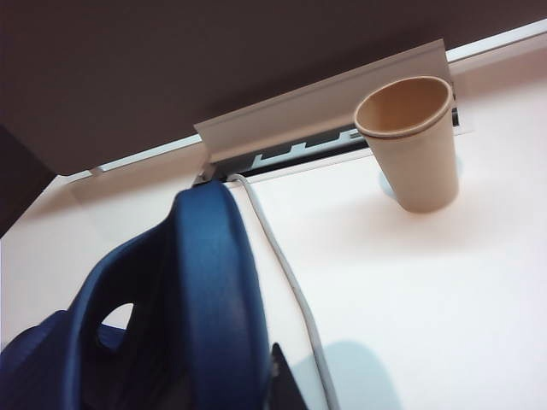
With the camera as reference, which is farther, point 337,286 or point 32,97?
point 32,97

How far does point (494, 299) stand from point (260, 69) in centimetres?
41.5

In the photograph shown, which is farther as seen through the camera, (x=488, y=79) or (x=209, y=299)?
(x=488, y=79)

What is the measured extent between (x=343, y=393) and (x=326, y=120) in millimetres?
369

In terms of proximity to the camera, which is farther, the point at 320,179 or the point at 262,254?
the point at 320,179

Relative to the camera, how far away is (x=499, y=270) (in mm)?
278

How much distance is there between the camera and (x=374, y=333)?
28.8cm

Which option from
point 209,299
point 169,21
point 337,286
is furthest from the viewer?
point 169,21

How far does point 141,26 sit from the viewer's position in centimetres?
53.6

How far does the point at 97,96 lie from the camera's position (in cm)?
65.0

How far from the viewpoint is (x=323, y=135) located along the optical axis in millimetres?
529

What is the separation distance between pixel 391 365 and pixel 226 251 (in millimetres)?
219

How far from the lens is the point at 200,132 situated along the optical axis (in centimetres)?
62.0

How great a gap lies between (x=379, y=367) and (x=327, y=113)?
0.357 m

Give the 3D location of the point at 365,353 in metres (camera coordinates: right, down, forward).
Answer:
(0.062, 0.107, 0.280)

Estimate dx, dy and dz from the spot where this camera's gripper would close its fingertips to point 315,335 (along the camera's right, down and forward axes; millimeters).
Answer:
(38, 66, 211)

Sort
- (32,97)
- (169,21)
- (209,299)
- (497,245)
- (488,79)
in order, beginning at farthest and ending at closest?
(32,97)
(169,21)
(488,79)
(497,245)
(209,299)

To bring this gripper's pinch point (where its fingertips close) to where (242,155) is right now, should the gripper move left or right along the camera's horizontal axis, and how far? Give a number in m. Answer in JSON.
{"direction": "left", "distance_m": 0.047}

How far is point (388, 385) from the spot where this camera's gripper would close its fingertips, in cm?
19.9

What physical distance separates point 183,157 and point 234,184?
0.195 metres

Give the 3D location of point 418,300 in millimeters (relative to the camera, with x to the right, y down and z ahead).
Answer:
(104, 72, 290)

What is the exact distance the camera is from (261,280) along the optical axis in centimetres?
38.1

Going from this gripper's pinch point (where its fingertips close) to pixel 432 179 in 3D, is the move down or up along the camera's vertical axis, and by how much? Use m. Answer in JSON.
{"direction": "up", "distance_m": 0.057}

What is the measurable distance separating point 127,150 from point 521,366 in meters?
0.693

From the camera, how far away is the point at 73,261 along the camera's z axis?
597 mm

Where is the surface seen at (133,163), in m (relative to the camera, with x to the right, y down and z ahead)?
(-0.292, -0.081, 0.785)

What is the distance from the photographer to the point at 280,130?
0.574m
